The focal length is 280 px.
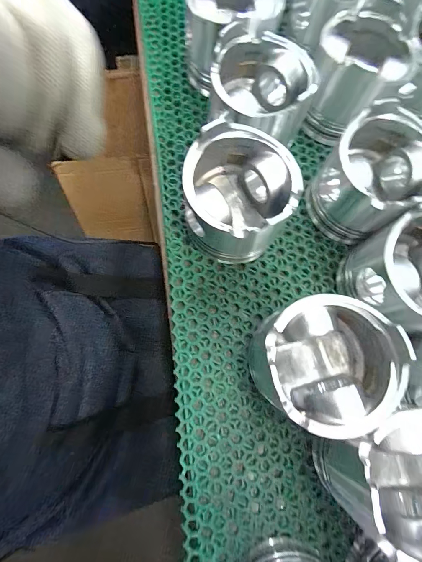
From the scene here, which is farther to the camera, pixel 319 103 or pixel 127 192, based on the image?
pixel 127 192

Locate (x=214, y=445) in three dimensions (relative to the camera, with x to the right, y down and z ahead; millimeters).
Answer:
(3, 141, 244)

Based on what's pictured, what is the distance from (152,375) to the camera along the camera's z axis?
1.427 ft

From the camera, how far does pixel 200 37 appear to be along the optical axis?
272mm

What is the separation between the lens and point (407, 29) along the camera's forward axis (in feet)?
0.900

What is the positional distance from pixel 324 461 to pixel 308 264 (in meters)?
0.176

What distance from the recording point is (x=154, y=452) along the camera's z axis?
1.299 ft

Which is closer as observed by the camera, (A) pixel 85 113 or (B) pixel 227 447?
(A) pixel 85 113

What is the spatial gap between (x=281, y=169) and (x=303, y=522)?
29.1cm

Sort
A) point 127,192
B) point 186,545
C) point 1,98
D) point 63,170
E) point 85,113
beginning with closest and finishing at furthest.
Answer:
point 1,98
point 85,113
point 186,545
point 63,170
point 127,192

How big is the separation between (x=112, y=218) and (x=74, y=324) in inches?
19.90

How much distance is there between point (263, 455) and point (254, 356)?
83mm

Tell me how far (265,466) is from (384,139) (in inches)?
12.36

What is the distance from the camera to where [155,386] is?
1.418 ft

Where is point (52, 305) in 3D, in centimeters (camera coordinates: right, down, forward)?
(-17.6, 2.7, 31.5)

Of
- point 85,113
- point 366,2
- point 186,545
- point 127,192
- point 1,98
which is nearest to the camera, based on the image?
point 1,98

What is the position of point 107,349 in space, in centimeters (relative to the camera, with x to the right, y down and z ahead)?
(-13.5, 9.0, 37.4)

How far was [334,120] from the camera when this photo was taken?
30.0 cm

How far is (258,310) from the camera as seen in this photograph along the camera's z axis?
0.276 meters

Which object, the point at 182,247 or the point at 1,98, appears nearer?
the point at 1,98

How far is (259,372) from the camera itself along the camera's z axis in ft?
0.858

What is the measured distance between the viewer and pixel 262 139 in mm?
233

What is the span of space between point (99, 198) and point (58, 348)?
1.744 ft
